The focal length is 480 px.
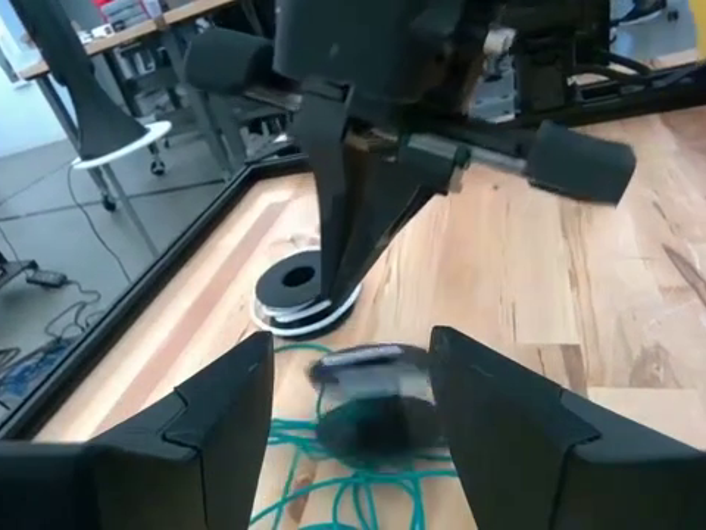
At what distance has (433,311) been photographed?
0.333 metres

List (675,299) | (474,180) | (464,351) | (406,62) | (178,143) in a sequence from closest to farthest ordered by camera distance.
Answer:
(464,351) → (406,62) → (675,299) → (474,180) → (178,143)

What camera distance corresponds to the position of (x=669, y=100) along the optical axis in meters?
0.483

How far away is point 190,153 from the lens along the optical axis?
3782 millimetres

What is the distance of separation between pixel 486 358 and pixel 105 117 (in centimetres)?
186.5

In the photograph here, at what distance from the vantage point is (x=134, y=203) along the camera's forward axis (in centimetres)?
314.9

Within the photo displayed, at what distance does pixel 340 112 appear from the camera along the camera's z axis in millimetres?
190

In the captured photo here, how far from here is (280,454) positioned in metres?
0.264

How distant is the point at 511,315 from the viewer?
312mm

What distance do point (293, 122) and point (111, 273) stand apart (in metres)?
2.465

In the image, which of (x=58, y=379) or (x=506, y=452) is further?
(x=58, y=379)

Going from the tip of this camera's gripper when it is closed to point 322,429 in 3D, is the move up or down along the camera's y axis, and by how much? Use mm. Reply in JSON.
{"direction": "down", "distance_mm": 61}

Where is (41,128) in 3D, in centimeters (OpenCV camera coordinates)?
(-337.8, -148.1, 488.6)

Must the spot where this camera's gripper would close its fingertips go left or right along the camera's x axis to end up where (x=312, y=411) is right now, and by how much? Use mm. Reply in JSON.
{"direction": "left", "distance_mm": 25}

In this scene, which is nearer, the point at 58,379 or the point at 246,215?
the point at 58,379

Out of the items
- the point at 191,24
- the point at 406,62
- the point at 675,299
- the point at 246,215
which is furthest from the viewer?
the point at 191,24

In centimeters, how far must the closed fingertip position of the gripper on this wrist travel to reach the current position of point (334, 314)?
23.4

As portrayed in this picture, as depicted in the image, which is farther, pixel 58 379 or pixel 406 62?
pixel 58 379

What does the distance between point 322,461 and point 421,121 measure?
17.8cm

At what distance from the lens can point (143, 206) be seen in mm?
3044

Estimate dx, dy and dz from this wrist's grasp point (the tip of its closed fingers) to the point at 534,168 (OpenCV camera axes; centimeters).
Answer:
(6.2, -5.3, 6.1)

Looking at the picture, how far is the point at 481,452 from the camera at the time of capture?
0.082 meters

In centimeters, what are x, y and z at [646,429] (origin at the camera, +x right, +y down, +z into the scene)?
(3.8, 2.2, 6.5)

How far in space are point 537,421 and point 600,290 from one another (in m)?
0.275

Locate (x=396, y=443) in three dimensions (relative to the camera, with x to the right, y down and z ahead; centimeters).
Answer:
(2.0, 8.2, 22.1)

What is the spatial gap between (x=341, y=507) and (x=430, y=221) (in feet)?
0.885

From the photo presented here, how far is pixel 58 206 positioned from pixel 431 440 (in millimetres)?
4105
